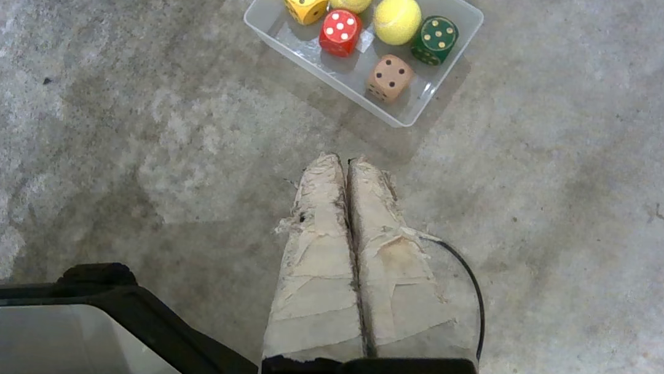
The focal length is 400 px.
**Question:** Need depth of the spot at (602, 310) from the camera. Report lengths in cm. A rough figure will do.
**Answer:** Around 58 cm.

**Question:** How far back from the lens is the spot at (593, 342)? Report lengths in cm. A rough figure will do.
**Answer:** Around 58 cm.

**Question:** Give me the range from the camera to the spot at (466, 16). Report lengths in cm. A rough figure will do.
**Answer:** Around 52 cm.

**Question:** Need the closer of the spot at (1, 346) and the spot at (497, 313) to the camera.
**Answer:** The spot at (1, 346).

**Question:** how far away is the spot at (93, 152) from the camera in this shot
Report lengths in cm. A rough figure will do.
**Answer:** Around 58 cm.

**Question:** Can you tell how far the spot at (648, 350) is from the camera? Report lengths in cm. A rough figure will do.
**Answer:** Around 58 cm.

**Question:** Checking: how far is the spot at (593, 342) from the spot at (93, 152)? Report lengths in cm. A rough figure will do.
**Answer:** Around 79 cm.

